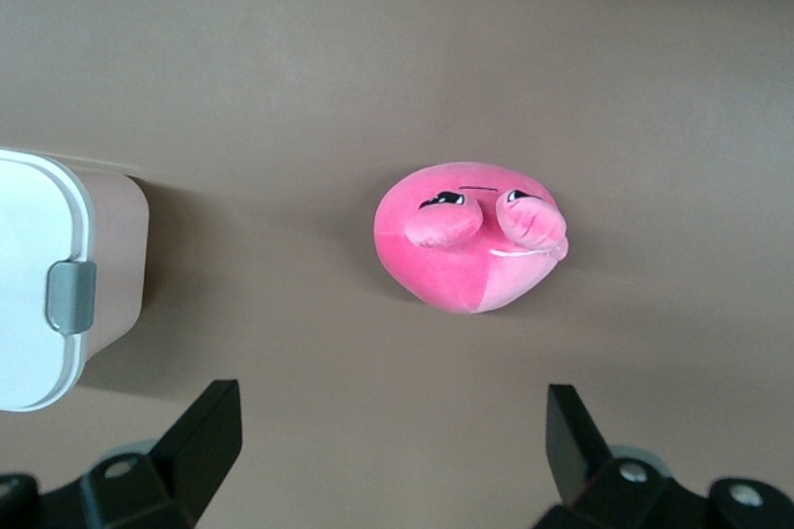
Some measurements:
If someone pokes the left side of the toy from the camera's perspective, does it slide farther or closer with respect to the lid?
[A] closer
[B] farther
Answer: B
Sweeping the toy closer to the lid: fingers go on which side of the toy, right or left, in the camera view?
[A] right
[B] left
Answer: A
